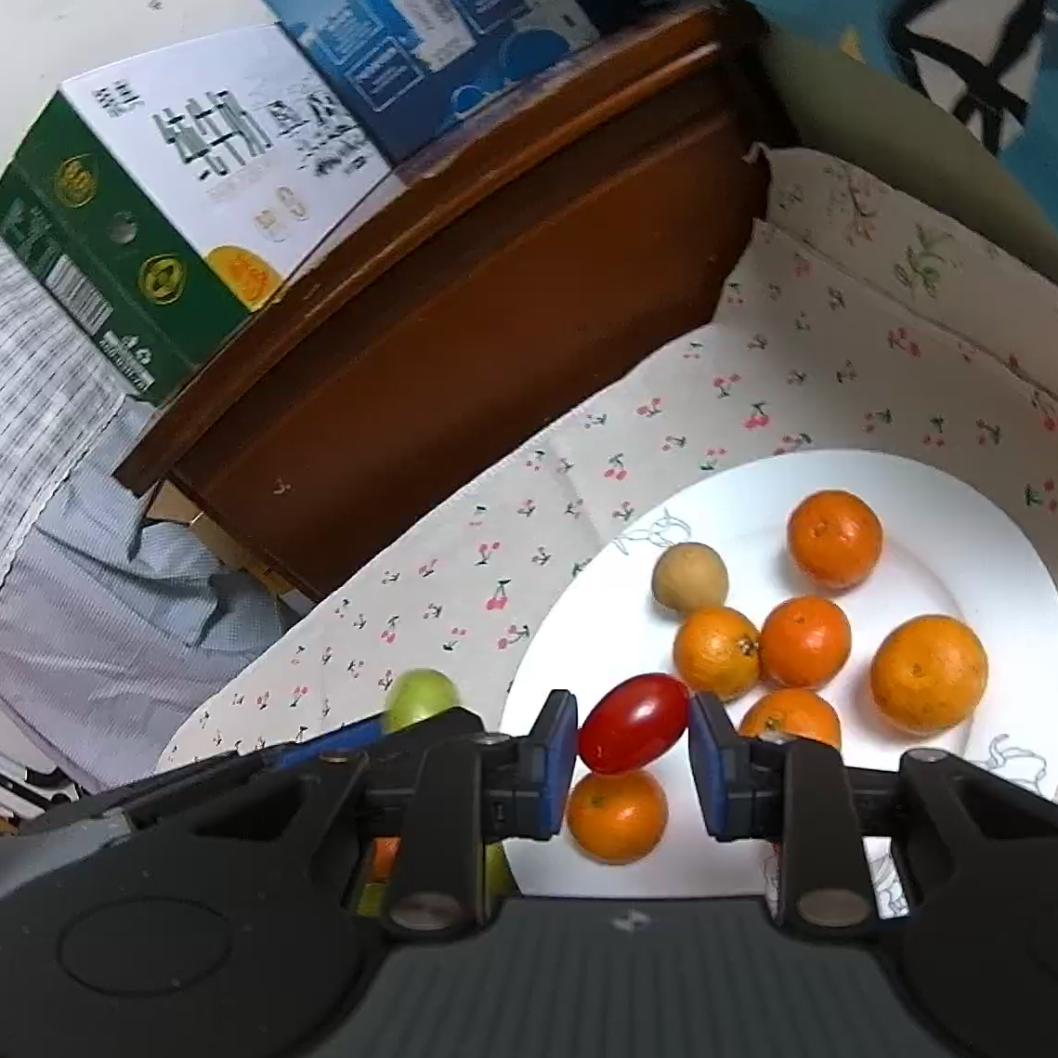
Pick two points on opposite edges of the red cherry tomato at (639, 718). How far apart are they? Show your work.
Physical size ≈ 2.7 cm
Endpoints: (590, 768), (678, 680)
Size in pixels = √((678 - 590)² + (768 - 680)²) = 124 px
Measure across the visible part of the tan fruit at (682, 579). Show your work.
Physical size ≈ 2.8 cm
Endpoints: (651, 588), (726, 567)
Size in pixels = √((726 - 651)² + (588 - 567)²) = 78 px
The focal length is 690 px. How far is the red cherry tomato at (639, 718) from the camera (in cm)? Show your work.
Depth = focal length × physical size / size in pixels = 690 × 2.7 / 124 = 15.0 cm
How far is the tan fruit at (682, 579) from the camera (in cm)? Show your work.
Depth = focal length × physical size / size in pixels = 690 × 2.8 / 78 = 24.8 cm
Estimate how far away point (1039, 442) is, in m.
0.21
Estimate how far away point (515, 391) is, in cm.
41.7
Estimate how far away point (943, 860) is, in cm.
6.5
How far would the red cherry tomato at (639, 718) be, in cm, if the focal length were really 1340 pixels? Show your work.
Depth = focal length × physical size / size in pixels = 1340 × 2.7 / 124 = 29.2 cm
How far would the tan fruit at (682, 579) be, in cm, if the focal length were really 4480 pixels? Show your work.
Depth = focal length × physical size / size in pixels = 4480 × 2.8 / 78 = 160.8 cm
